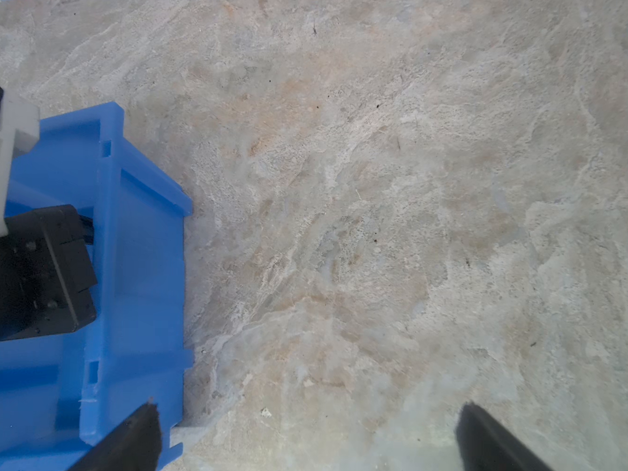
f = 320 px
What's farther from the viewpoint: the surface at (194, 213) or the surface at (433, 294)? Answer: The surface at (194, 213) lies farther out.
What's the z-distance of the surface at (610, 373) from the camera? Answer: Approximately 0.233 meters.
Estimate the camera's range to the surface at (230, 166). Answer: 0.328 meters from the camera.
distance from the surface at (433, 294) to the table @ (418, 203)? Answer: Roughly 0.077 meters in a straight line.
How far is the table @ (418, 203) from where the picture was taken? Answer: About 0.287 meters from the camera.
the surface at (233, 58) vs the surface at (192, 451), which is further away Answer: The surface at (233, 58) is the farther one.
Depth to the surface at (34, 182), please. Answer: I'd say 0.280 meters.
